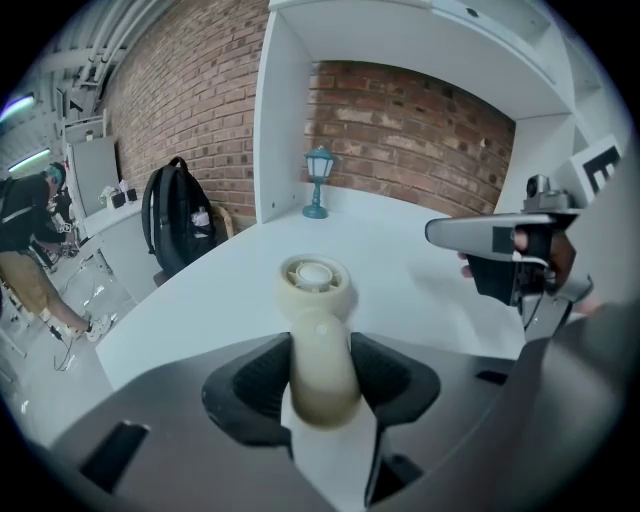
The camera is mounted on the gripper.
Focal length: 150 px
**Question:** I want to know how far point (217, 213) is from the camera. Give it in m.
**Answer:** 0.662 m

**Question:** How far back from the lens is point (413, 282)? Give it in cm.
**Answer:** 25.0 cm

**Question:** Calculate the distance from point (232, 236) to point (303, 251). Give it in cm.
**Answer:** 54.9 cm

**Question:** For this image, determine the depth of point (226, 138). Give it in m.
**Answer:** 0.529 m

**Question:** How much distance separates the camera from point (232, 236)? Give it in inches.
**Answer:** 26.2 in

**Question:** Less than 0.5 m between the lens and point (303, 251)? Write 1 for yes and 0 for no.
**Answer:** 1

